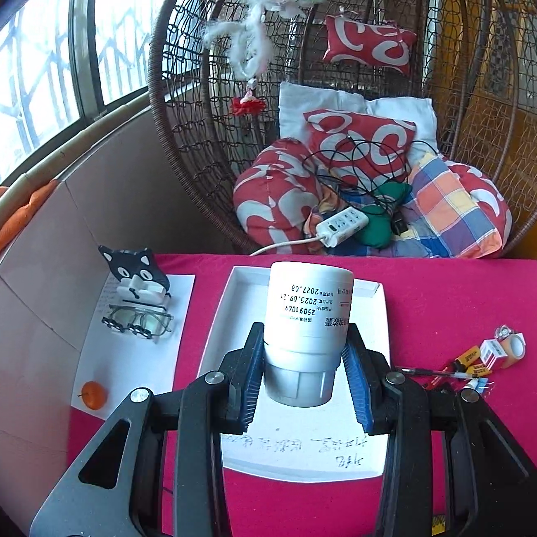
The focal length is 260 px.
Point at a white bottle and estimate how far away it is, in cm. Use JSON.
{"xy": [308, 314], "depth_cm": 9.3}
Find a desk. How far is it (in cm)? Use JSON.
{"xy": [450, 297], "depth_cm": 44.1}
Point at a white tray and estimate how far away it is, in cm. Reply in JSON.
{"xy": [232, 306], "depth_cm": 40.0}
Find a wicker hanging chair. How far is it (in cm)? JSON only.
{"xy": [492, 123], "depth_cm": 54.8}
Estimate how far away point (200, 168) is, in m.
0.453
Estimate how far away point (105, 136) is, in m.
0.354
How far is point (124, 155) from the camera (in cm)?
41.4
